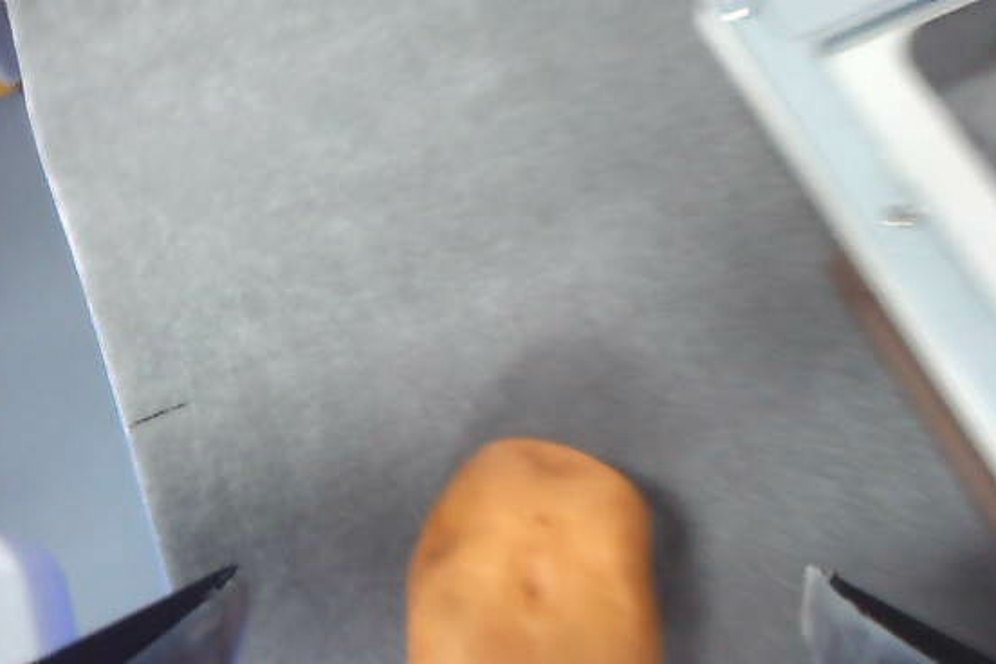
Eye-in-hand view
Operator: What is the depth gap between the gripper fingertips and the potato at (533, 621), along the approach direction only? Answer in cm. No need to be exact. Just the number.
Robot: 4
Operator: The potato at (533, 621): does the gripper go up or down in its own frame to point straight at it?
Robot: down
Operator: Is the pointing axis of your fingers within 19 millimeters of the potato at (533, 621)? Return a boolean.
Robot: False
